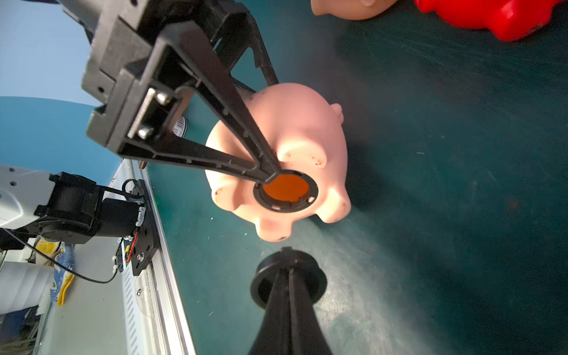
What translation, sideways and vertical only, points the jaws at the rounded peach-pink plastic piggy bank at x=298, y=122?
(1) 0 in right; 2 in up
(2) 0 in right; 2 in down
1
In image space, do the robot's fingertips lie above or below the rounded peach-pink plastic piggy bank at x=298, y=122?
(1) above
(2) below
2
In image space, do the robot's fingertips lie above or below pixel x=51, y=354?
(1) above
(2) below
1
